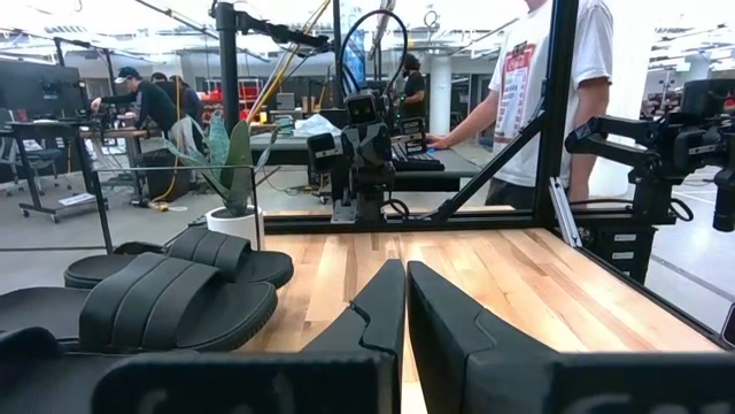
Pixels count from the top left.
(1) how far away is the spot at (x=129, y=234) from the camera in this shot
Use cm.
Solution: 241.5
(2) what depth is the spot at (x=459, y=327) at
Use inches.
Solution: 2.6
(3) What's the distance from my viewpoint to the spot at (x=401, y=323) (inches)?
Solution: 2.7
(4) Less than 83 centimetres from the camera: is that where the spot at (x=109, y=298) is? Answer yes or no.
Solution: yes
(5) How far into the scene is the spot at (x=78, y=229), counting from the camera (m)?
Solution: 2.479
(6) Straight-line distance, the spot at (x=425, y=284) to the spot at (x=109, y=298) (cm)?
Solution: 37.1
